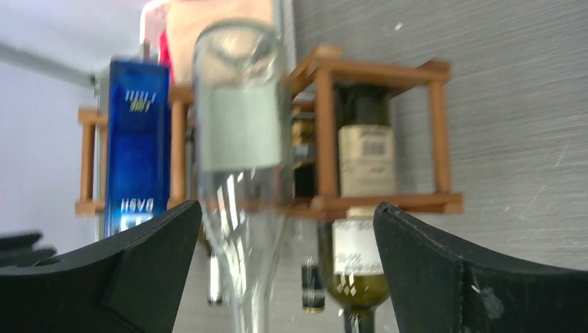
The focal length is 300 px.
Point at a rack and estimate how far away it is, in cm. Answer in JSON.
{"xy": [323, 69], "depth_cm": 22.5}
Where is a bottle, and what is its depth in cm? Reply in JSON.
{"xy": [351, 272], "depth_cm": 25.2}
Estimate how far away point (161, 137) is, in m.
0.33
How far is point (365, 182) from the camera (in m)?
0.25
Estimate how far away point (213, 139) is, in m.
0.26
